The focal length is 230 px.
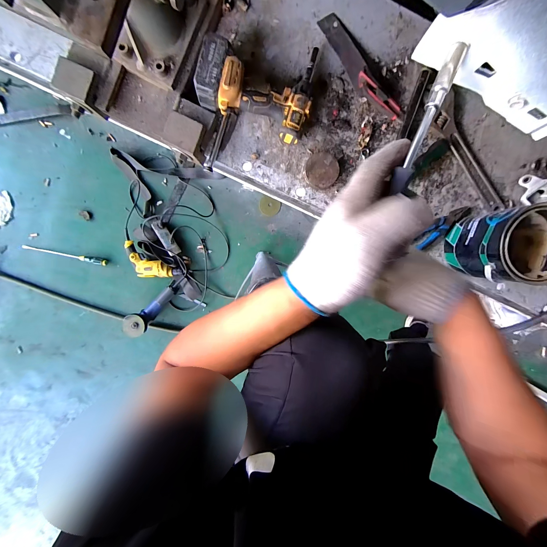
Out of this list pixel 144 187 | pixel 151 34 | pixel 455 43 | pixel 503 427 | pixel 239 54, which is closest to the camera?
pixel 455 43

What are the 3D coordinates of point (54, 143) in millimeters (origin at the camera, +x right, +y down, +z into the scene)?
(-976, -578, 1025)

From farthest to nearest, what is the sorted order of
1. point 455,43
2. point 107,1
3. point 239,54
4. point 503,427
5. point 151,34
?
point 239,54 → point 151,34 → point 107,1 → point 503,427 → point 455,43

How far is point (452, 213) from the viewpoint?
0.58 metres

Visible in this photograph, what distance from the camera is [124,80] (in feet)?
1.71

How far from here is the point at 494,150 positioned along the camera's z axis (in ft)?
1.86

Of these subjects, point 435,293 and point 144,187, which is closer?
point 435,293

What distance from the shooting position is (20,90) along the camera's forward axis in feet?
3.31

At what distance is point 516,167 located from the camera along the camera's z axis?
575mm

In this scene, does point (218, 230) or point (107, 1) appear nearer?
point (107, 1)

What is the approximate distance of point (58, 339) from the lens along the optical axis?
116.6cm

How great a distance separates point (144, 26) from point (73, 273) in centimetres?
109.4

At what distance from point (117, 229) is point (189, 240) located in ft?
1.27

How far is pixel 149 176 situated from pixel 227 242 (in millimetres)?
458

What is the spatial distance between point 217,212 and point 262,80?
62.3 centimetres

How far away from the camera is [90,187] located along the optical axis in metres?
1.09

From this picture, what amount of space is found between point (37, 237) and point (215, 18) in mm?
1202

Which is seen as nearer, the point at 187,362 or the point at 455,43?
the point at 455,43

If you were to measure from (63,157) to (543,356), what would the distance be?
98.74 inches

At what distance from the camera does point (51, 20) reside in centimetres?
31.0

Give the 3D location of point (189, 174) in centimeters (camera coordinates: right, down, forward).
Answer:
(-38.5, -45.1, 105.0)

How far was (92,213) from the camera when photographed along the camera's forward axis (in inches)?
42.71

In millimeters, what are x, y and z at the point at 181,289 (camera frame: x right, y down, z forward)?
(-438, 76, 1093)
